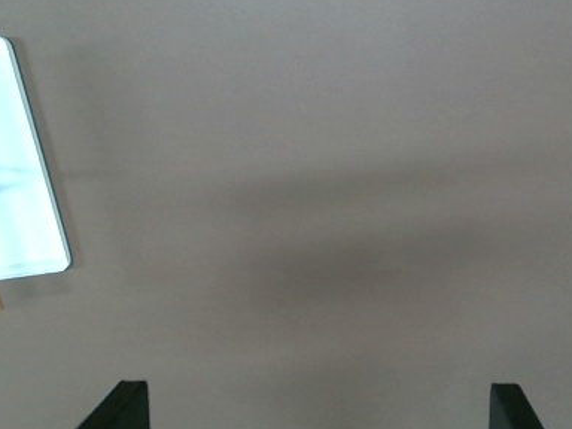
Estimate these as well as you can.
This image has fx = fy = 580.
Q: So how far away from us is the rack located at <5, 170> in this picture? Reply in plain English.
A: Close to 60.5 cm.
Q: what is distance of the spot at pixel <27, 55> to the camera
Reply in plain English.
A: I'd estimate 57.1 cm.
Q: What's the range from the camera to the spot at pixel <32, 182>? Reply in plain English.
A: Approximately 60.6 cm.
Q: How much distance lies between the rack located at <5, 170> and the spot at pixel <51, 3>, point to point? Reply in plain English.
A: I'd say 17.1 cm.
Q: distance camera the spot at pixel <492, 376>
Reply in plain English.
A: 62.0 cm or so.
